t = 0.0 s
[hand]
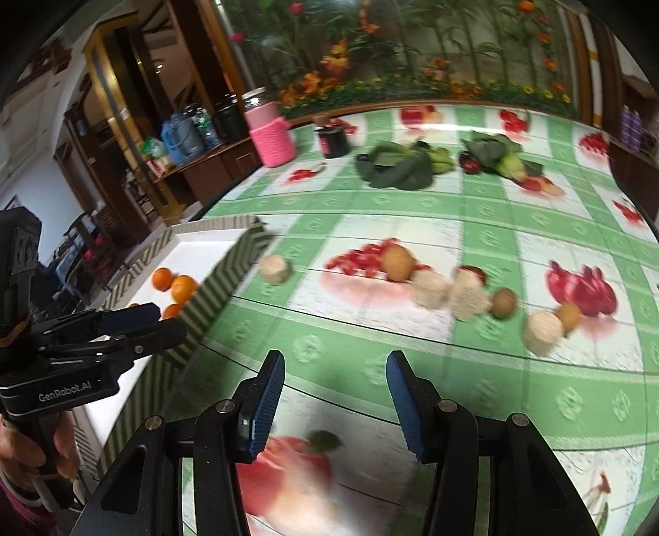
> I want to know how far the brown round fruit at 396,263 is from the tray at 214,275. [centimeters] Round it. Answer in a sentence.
Going straight from the brown round fruit at 396,263 to the tray at 214,275 covers 16 cm.
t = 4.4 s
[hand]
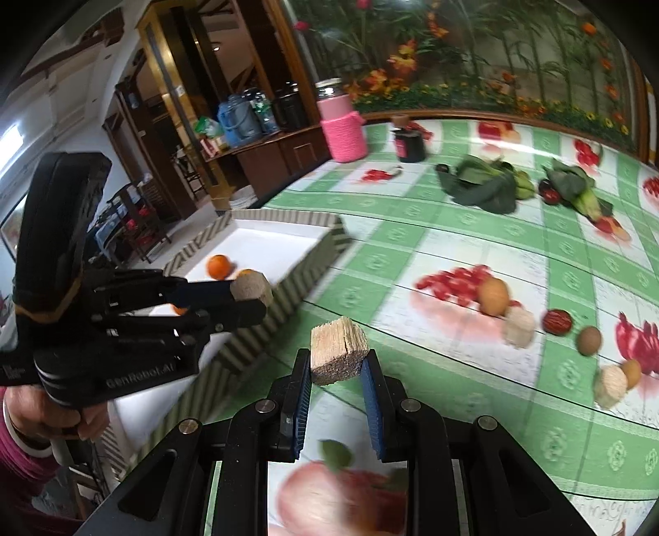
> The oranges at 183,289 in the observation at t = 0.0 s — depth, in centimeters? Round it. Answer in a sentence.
From where the picture was taken, the oranges at 183,289 in the observation at t = 0.0 s is about 24 cm away.
